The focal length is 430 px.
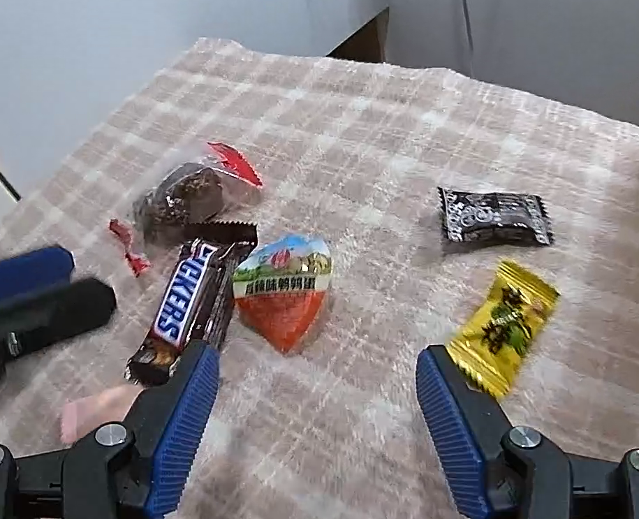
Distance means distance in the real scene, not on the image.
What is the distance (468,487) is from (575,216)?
0.143 meters

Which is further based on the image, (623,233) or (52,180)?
(52,180)

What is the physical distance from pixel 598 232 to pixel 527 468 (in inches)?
5.35

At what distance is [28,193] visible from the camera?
27.5 cm

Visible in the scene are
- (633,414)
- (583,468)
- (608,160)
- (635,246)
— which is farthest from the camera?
(608,160)

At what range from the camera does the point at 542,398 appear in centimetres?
13.0

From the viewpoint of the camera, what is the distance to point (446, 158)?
0.205m

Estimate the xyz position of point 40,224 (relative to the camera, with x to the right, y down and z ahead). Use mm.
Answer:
(-188, -22, 246)

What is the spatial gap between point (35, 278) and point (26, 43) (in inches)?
8.38

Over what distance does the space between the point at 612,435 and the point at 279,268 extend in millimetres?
140

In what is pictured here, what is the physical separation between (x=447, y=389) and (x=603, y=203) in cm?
13.9

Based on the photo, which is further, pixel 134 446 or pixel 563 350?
pixel 563 350

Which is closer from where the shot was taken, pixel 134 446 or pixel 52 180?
pixel 134 446

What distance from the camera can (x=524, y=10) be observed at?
1.609 feet

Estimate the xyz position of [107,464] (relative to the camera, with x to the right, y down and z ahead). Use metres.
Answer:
(-0.039, 0.039, 0.067)

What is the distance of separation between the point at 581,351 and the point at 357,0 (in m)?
0.592

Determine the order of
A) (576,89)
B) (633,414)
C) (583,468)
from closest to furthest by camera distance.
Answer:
(583,468) < (633,414) < (576,89)

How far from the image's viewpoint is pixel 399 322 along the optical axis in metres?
0.160

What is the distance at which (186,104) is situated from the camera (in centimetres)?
29.0

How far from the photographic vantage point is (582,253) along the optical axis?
158mm

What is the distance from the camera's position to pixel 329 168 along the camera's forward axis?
0.217m

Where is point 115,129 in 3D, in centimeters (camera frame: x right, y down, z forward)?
(-15.5, -9.8, 29.1)

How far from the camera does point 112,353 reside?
17.6 centimetres
